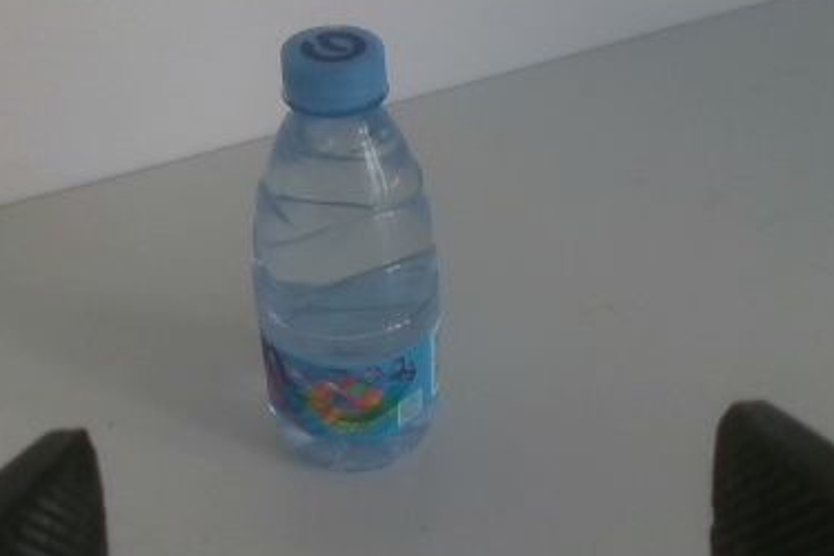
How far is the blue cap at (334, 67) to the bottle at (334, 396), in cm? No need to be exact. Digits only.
12

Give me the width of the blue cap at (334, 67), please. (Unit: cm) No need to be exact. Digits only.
3

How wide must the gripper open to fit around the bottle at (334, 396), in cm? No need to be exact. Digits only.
6

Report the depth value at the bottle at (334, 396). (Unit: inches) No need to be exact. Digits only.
14

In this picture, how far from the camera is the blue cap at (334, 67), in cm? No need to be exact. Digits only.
29

